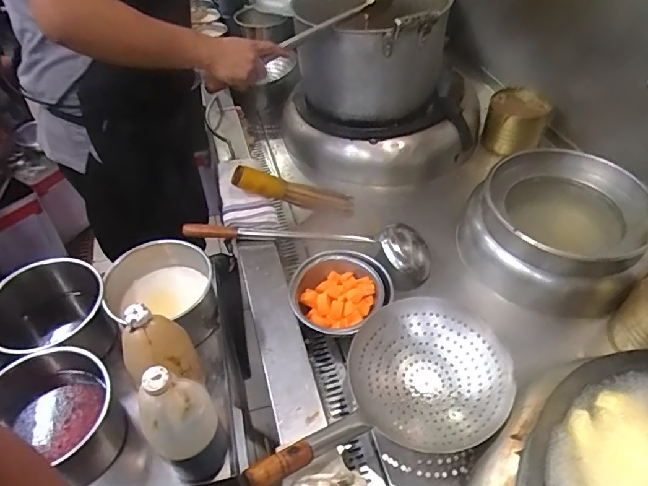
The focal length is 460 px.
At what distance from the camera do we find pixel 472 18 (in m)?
1.577

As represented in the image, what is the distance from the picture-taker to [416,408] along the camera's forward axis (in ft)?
2.437

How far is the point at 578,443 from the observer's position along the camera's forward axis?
1.844 feet

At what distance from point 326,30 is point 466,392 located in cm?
79.2

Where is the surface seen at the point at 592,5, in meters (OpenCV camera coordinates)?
(0.634, -0.561, 1.101)

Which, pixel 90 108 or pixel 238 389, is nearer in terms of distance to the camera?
pixel 90 108

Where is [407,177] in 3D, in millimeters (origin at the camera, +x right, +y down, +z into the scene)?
(214, -166, 1188)

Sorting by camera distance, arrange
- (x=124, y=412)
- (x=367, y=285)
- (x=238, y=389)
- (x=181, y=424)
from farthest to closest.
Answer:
(x=238, y=389) → (x=367, y=285) → (x=124, y=412) → (x=181, y=424)

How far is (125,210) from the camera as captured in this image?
3.892ft

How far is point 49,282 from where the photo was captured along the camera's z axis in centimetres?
77.3

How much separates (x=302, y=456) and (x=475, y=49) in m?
1.531

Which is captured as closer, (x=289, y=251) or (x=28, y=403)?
(x=28, y=403)

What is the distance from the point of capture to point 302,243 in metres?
0.995

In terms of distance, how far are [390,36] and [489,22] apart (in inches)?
28.93

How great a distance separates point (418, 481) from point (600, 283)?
497mm

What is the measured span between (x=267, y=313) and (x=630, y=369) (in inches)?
22.21

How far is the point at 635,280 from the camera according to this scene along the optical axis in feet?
2.776

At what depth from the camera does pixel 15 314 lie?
28.87 inches

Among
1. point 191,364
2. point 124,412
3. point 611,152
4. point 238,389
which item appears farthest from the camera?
point 238,389

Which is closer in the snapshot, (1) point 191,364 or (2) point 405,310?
(1) point 191,364

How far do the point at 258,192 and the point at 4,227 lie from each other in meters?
1.038

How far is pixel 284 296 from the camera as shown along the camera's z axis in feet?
2.781

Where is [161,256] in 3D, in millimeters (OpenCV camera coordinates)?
(-289, 24, 822)
